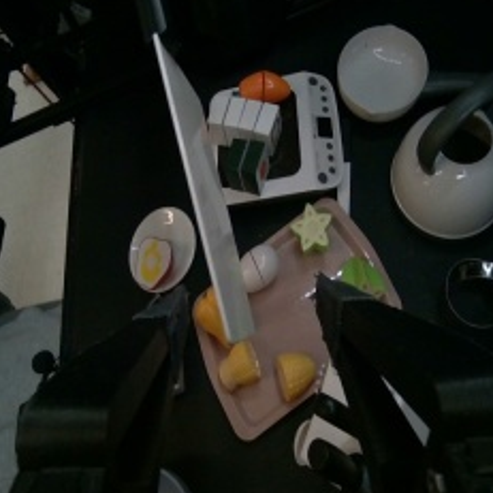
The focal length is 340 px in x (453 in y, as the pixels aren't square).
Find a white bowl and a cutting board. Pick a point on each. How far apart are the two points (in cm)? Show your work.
White bowl: at (383, 71), depth ≈ 46.0 cm
Cutting board: at (284, 306), depth ≈ 40.7 cm
Difference in the image plane ≈ 27.8 cm
Depth difference = 46.0 - 40.7 = 5.3 cm
Straight-line distance = √(difference in the image plane² + depth difference²) = √(27.8² + 5.3²) = 28.3 cm
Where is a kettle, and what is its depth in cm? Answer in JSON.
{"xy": [451, 167], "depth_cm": 34.9}
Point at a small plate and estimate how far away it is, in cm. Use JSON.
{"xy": [171, 227], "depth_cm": 47.9}
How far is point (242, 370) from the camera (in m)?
0.368
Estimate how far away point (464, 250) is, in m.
0.378
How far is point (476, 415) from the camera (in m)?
0.071
